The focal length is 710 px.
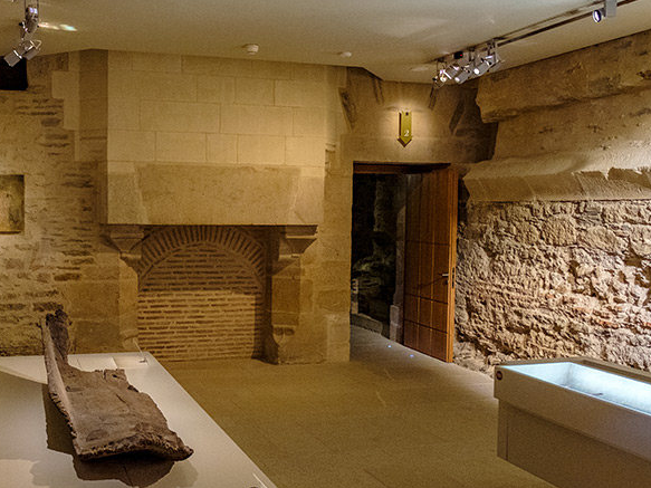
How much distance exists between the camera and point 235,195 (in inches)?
257

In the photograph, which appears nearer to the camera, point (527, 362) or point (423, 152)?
point (527, 362)

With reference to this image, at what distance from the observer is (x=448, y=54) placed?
6.35 metres

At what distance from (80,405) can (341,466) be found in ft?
6.47

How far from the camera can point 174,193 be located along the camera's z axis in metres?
6.28

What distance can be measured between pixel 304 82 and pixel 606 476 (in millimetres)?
4610

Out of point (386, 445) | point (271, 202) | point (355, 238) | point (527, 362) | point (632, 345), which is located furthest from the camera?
point (355, 238)

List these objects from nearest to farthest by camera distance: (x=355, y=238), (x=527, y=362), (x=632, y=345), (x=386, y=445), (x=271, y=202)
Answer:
(x=527, y=362), (x=386, y=445), (x=632, y=345), (x=271, y=202), (x=355, y=238)

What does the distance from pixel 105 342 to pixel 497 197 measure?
157 inches

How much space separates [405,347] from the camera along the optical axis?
325 inches

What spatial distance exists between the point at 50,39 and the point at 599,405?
4808 millimetres

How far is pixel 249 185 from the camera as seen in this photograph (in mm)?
6561

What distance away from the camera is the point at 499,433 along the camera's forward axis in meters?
3.81

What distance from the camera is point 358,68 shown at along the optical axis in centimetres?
715

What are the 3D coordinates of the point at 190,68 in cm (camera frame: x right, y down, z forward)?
(-122, -158, 630)

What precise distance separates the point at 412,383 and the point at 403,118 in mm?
2675

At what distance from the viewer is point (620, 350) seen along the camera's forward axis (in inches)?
225

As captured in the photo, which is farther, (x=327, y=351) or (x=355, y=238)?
(x=355, y=238)

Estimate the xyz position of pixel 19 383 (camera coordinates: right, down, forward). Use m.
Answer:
(-1.62, 0.74, 3.57)

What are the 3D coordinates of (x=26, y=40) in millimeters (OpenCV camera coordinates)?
(-2018, -1375, 4597)

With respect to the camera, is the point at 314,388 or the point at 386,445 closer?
the point at 386,445

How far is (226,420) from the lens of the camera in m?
5.17

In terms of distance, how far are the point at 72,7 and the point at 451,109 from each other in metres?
4.23
